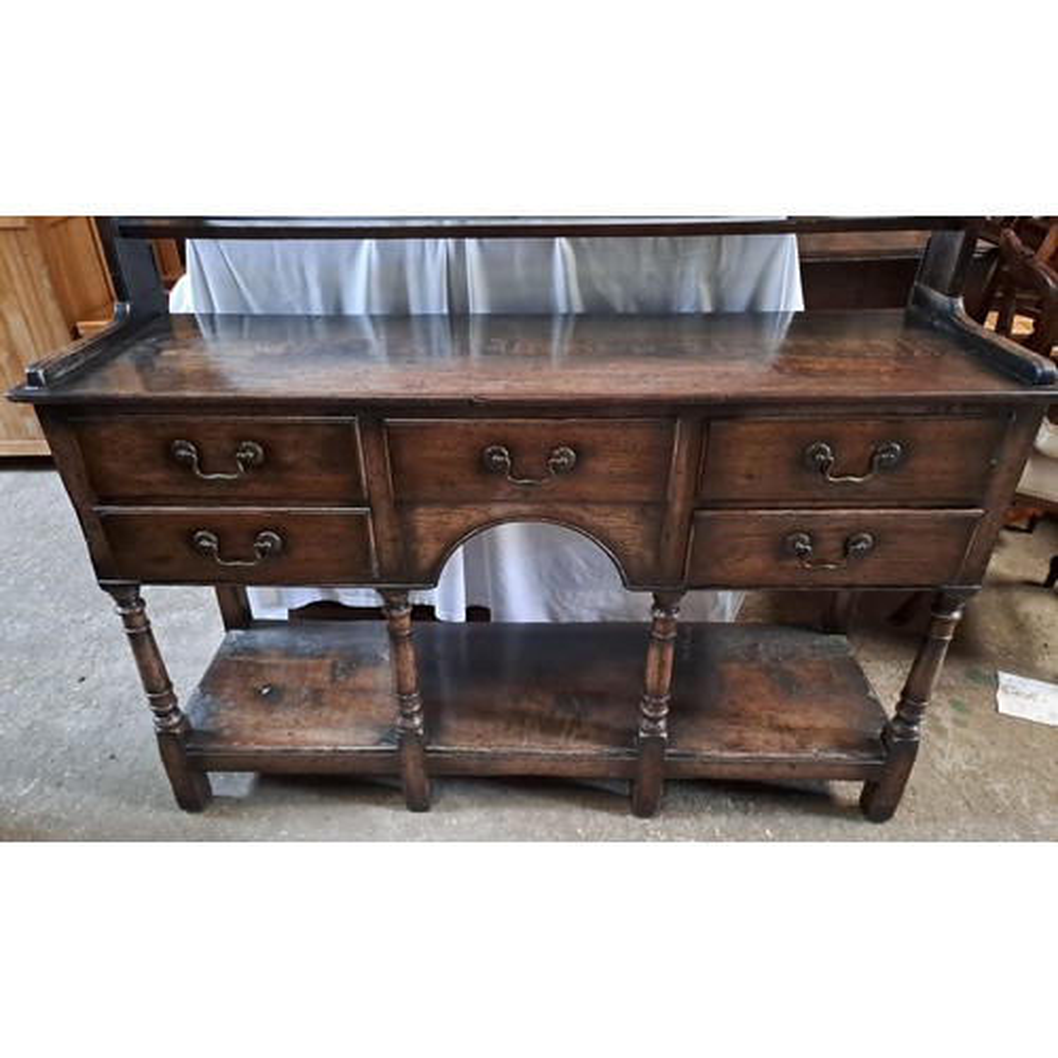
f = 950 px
The maximum extent of the drawer at (851, 460) is roughly 0.44 m.
From the viewpoint of this photo, the lower shelf is 1.84 m away.
The estimated length of the lower shelf is 1.34 m.
Seen from the camera, the drawer at (851, 460) lies at a depth of 1.41 m.
The turned leg at (161, 701) has a depth from the camera of 1.69 m.
The longest visible dimension of the turned leg at (161, 701) is 0.43 m.
